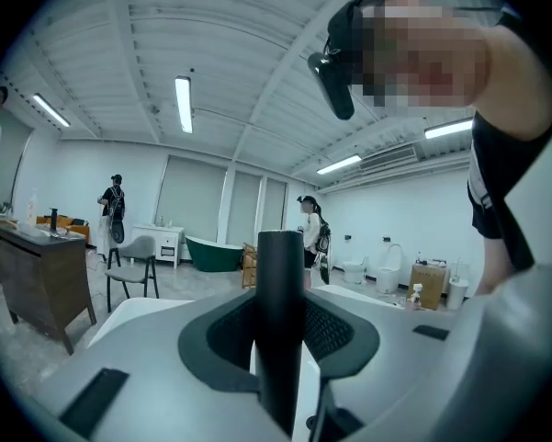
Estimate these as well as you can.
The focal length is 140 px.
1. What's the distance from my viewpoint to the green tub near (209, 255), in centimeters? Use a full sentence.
From the lens, the green tub near (209, 255) is about 255.7 cm away.
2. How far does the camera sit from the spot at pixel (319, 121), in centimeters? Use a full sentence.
The estimated depth of the spot at pixel (319, 121) from the camera is 203.6 cm.
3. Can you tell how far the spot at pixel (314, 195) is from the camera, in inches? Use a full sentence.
The depth of the spot at pixel (314, 195) is 184.1 in.
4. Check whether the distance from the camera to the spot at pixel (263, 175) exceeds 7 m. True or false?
false
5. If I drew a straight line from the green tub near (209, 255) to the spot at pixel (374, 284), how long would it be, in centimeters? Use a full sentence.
Taking depth into account, the green tub near (209, 255) and the spot at pixel (374, 284) are 365.0 cm apart.
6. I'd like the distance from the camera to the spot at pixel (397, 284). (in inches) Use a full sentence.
In camera coordinates, the spot at pixel (397, 284) has a depth of 85.7 in.
